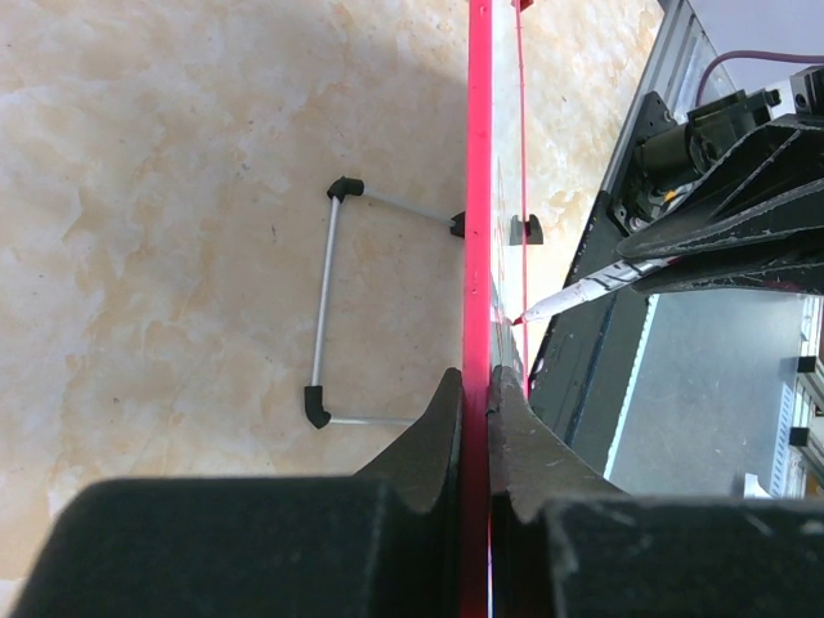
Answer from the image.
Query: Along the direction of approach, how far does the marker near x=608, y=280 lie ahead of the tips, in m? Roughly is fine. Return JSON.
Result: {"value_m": 0.08}
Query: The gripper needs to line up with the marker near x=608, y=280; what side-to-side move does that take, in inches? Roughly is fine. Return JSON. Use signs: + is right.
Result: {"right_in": 2}
